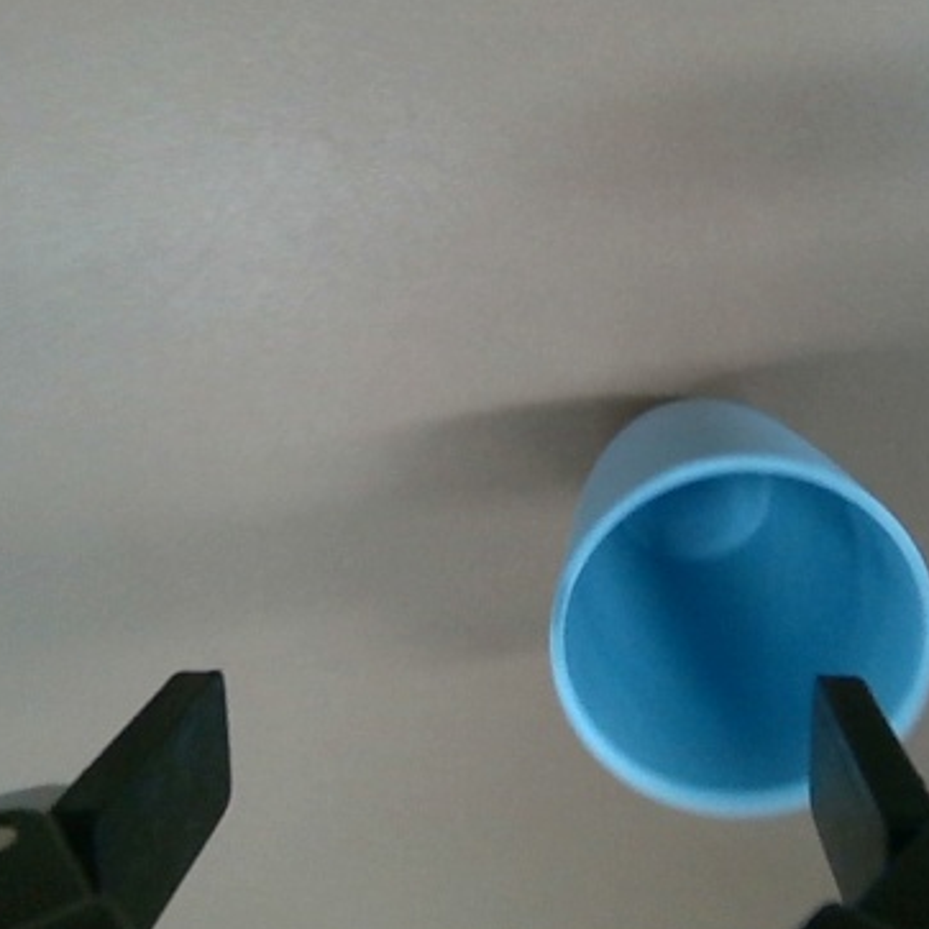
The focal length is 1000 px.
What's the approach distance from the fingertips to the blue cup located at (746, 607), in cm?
10.6

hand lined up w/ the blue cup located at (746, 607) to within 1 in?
no

